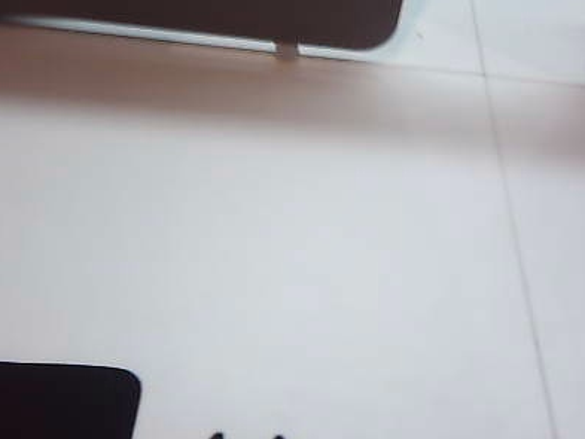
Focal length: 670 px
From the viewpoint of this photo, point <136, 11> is 62.7 cm away.
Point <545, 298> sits 51.4 cm from the camera.
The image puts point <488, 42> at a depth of 71.3 cm.
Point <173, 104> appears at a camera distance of 61.8 cm.
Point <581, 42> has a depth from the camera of 72.6 cm.
